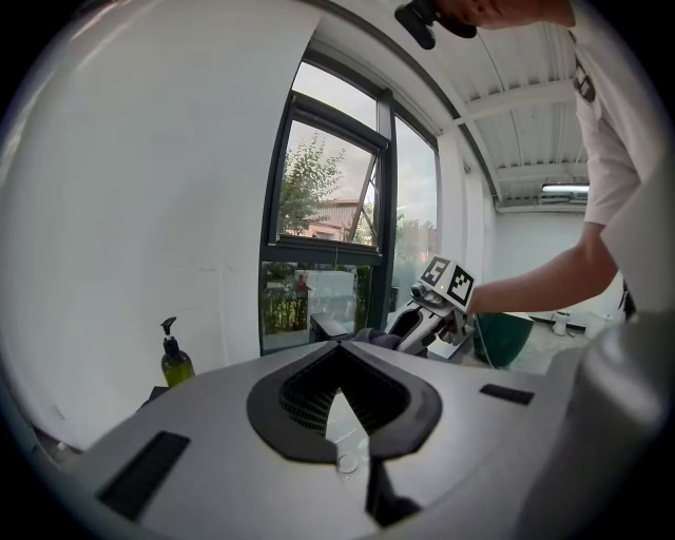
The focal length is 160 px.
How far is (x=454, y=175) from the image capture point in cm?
122.1

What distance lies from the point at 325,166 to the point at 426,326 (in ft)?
3.058

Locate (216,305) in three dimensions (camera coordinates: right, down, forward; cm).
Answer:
(-30.3, 9.7, 33.7)

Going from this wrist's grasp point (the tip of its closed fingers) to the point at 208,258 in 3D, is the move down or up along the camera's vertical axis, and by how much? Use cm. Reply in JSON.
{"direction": "up", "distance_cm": 7.2}

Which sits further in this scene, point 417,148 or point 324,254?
point 417,148

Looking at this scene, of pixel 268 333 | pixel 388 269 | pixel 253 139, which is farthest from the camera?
pixel 388 269

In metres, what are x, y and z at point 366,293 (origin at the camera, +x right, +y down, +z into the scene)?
(0.201, 0.190, 1.102)

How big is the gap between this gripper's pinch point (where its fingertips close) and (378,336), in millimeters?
162

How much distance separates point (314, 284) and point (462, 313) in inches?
31.57

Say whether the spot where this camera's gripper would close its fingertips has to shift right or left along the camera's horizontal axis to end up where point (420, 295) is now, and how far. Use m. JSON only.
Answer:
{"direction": "right", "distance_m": 0.145}

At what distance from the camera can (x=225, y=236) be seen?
0.337m

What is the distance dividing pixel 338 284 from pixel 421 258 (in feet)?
3.358

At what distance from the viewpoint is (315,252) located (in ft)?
2.482

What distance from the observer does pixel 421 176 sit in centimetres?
141.4

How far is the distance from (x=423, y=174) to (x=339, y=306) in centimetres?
158.7

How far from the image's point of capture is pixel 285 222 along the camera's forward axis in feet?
2.423

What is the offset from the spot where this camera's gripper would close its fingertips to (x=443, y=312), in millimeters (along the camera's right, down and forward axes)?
(161, 20, 113)

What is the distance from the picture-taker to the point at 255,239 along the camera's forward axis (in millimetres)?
378

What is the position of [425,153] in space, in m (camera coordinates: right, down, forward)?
(0.997, -1.295, 1.454)

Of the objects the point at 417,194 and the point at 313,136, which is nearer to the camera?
the point at 313,136

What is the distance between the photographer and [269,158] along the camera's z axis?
36.9cm

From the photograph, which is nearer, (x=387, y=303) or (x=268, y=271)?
(x=268, y=271)

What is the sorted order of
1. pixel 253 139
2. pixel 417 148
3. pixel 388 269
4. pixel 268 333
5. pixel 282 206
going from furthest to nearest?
pixel 417 148
pixel 388 269
pixel 268 333
pixel 282 206
pixel 253 139

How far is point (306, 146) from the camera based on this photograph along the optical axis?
75.3cm

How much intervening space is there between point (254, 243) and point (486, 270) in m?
3.312

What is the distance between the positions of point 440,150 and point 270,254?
192.1 cm

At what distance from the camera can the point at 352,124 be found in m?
0.785
